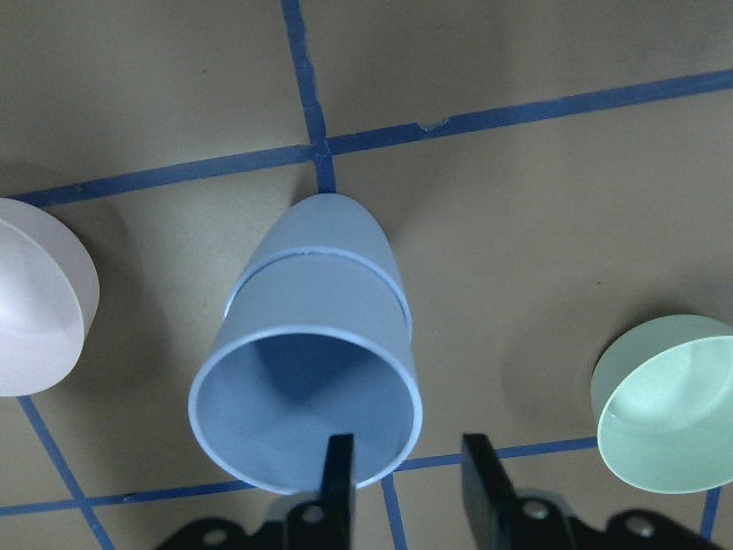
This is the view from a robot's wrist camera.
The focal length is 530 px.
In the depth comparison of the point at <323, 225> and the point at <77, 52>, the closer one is the point at <323, 225>.
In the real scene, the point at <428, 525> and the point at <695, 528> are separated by 21cm, point to point.
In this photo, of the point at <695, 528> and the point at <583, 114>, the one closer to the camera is the point at <583, 114>.
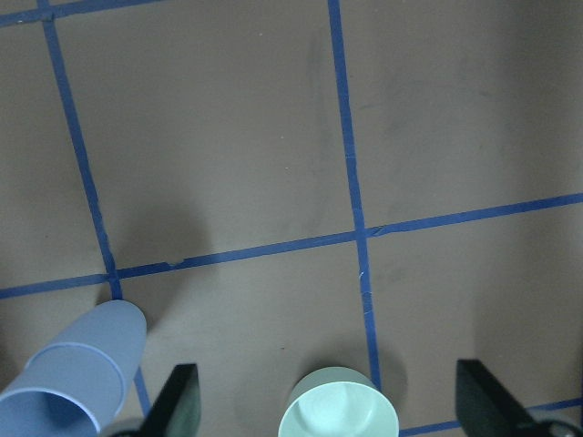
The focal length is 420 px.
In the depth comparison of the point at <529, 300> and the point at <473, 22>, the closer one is the point at <473, 22>.
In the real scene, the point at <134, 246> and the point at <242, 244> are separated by 10cm, point to point.
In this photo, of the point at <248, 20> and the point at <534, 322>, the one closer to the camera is the point at <248, 20>.
